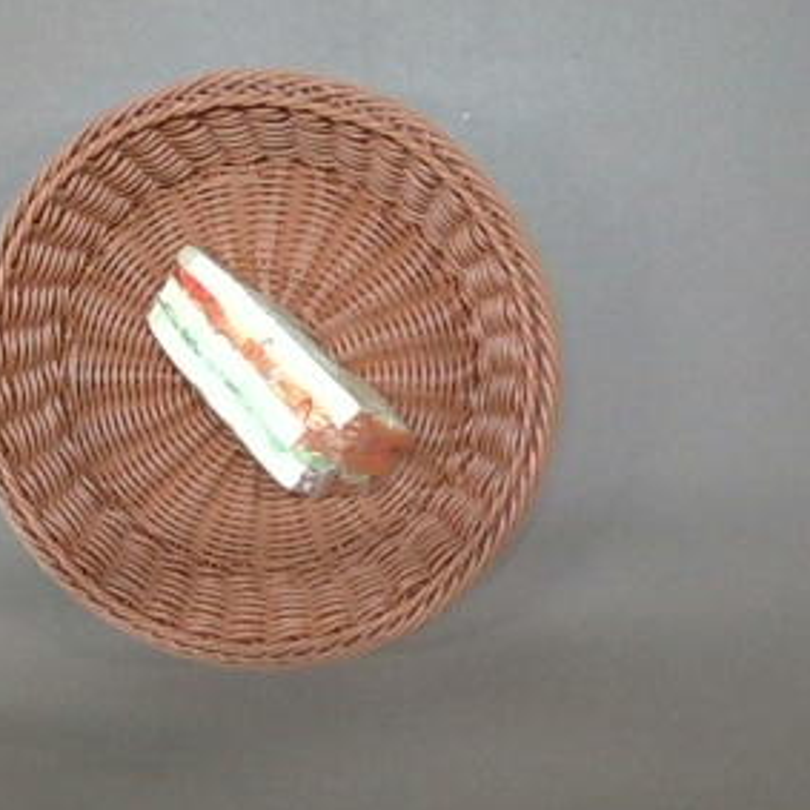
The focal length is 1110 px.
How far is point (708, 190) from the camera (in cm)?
57.7
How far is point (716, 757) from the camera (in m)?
0.634
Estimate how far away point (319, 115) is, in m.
0.522
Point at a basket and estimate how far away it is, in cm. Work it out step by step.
Pixel: (87, 250)
Opposite edges: (263, 72), (263, 665)
Span in pixels = 665 - 72 = 593 px
True span ≈ 29.1 cm
Distance from the camera = focal length · true span / span in pixels = 1110 · 29.1 / 593 = 54.5 cm
